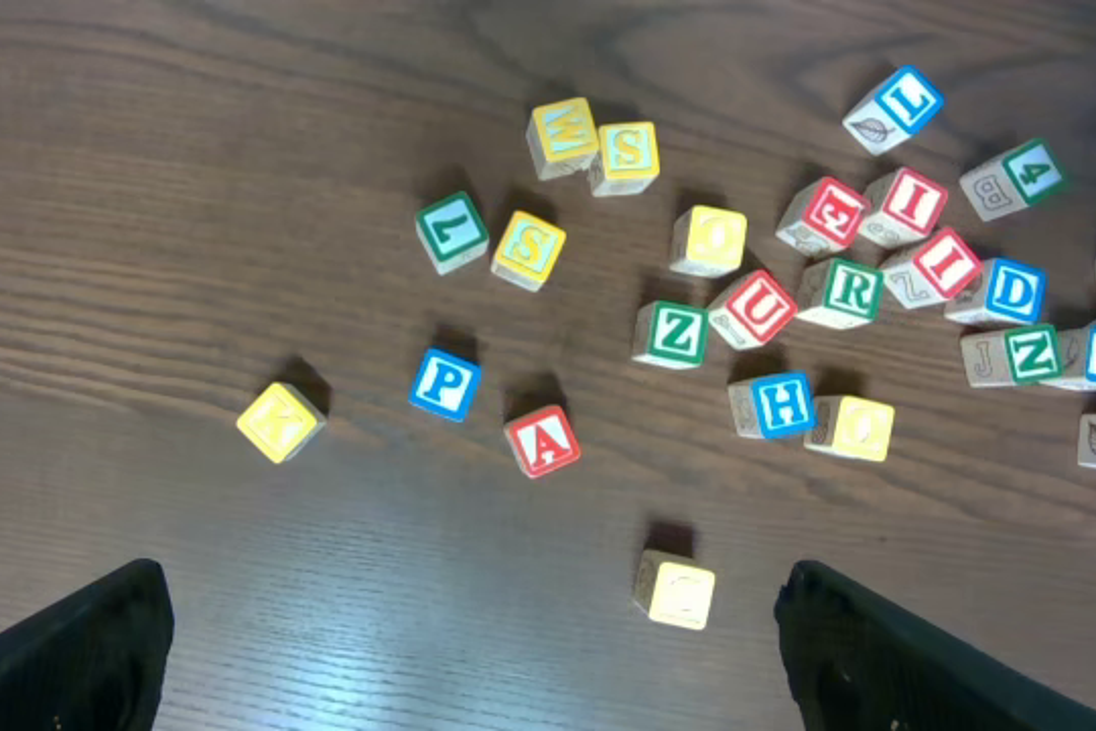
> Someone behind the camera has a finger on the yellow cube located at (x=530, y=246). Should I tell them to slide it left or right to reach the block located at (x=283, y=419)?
Left.
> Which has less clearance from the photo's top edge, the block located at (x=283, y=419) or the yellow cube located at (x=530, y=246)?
The yellow cube.
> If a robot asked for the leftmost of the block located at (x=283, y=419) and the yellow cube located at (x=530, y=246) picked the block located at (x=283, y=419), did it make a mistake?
No.
